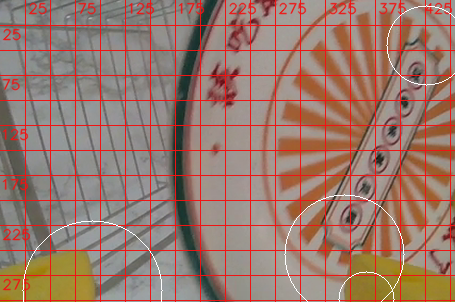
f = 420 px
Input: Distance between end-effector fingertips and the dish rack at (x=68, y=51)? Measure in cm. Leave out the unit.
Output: 40.0
